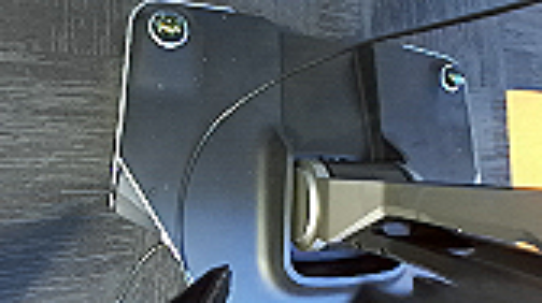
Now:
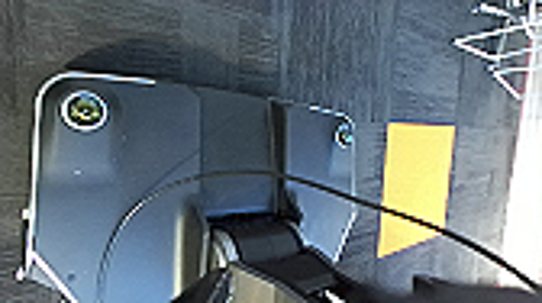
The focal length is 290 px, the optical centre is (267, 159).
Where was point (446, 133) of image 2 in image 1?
out of view
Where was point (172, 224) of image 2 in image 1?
[254, 154]
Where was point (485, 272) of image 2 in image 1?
out of view
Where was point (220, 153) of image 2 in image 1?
[303, 90]
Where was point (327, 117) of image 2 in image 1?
[426, 58]
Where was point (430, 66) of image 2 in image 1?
out of view
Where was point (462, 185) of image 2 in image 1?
out of view
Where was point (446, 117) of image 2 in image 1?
out of view
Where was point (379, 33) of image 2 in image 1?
out of view
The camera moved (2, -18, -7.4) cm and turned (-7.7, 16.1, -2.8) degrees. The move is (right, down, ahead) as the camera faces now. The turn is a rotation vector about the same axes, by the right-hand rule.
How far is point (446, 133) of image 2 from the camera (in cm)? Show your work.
Same point in image 1: out of view, so can't triangulate
Depth ≈ 164.8 cm
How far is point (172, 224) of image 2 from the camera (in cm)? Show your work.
Same point in image 1: (254, 154)
Lens distortion: small
Corrected for the turn = (254, 154) rotated by (7.7, -16.1, 2.8) degrees = (170, 110)
Disparity in y = 110 - 224 = -114 px
Pixels from centre = 110 - 159 = -49 px
Depth = (focal length · move down - pixels from centre · move ahead) / disparity = (290 · (-18) - (-49) · (-7.4)) / (-114) = (-5220 - 362.6) / (-114) = -5582.6 / (-114) = 49.0 cm
